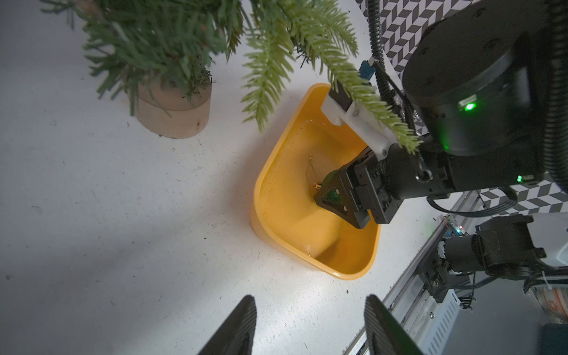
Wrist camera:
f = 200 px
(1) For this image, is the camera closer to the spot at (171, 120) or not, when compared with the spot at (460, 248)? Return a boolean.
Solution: True
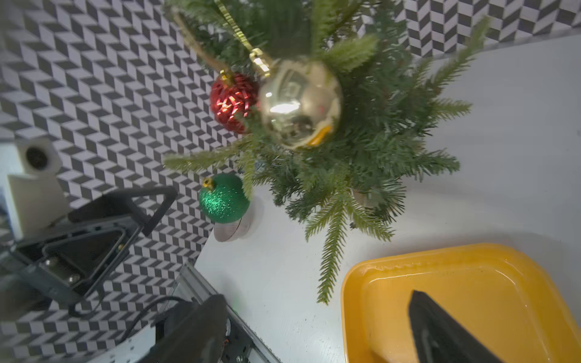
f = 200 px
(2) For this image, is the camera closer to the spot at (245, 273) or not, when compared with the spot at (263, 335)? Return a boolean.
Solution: False
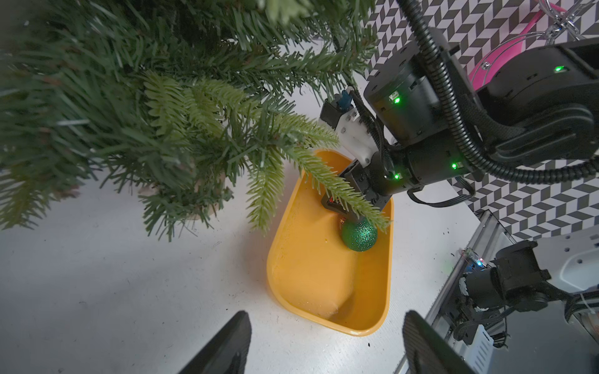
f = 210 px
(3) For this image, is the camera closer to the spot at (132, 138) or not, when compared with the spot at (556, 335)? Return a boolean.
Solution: True
